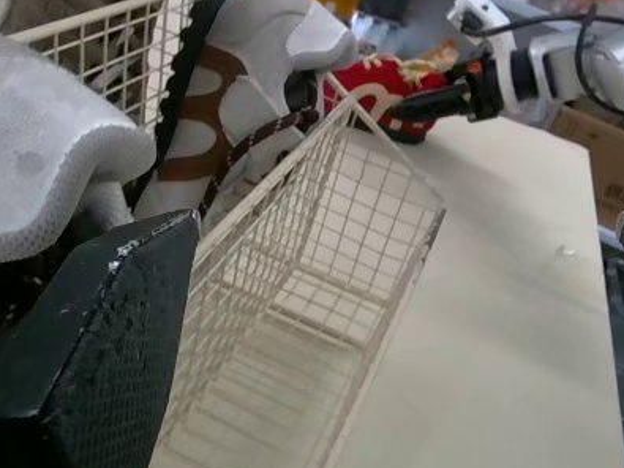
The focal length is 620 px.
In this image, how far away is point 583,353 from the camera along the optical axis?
427 millimetres

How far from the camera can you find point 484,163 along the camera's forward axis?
0.612 metres

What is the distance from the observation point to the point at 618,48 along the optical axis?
458 mm

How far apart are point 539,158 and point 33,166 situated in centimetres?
63.4

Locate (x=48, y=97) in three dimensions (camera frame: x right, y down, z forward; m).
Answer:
(-0.046, -0.024, 0.110)

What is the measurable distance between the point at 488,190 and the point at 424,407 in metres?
0.273

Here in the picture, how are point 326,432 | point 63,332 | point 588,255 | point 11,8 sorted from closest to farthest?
point 63,332 < point 11,8 < point 326,432 < point 588,255

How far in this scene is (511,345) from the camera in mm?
416

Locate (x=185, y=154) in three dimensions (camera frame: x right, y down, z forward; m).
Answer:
(-0.054, -0.035, 0.268)

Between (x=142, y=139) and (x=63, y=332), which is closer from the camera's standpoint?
(x=63, y=332)

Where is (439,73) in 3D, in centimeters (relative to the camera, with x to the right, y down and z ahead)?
(12.2, -15.3, 57.7)

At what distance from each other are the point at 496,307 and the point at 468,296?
0.072 feet

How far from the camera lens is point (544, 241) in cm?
52.6

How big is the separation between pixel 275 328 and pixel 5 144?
11.24 inches

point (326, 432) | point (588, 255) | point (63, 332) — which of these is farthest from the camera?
point (588, 255)

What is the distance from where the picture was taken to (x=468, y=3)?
1.754 feet

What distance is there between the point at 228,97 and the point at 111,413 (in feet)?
0.644

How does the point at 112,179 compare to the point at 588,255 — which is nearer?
the point at 112,179

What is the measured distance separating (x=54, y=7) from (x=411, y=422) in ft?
0.883

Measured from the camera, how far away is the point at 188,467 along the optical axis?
0.978ft

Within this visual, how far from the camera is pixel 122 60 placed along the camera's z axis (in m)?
0.254

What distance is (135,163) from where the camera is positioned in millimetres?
124
